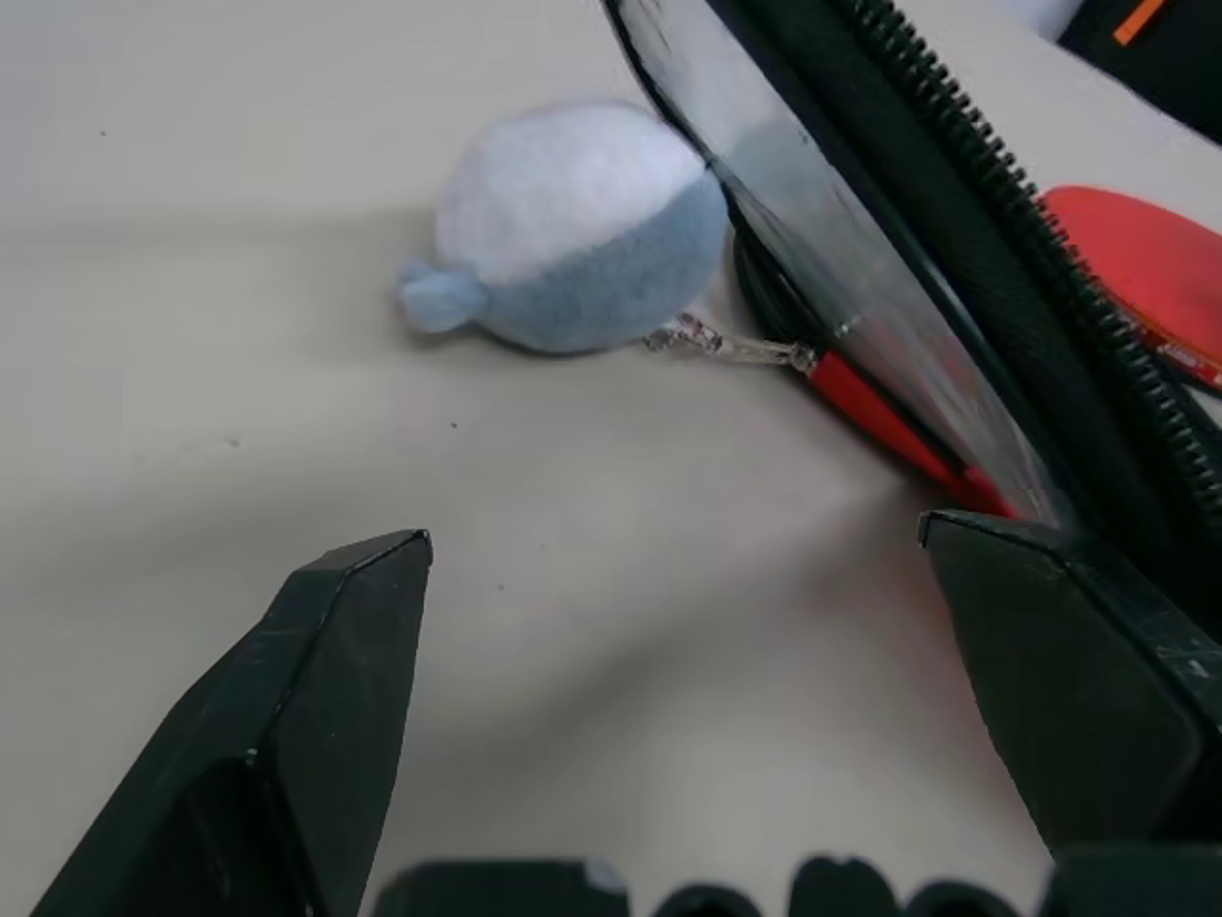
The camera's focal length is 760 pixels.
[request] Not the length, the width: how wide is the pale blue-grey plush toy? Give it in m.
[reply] 0.074 meters
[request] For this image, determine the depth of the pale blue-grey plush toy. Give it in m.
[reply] 0.181 meters
